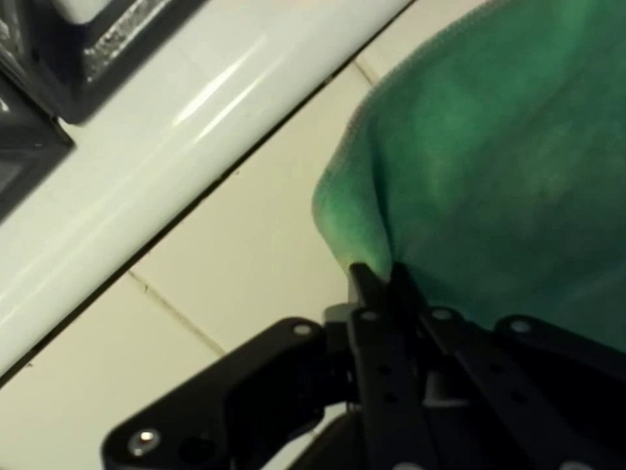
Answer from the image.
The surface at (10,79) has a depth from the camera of 0.157 m.
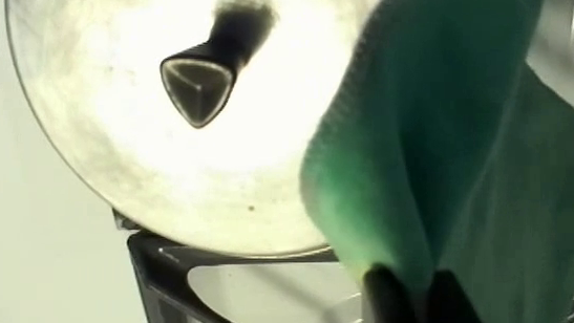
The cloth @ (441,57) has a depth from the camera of 0.160 m.
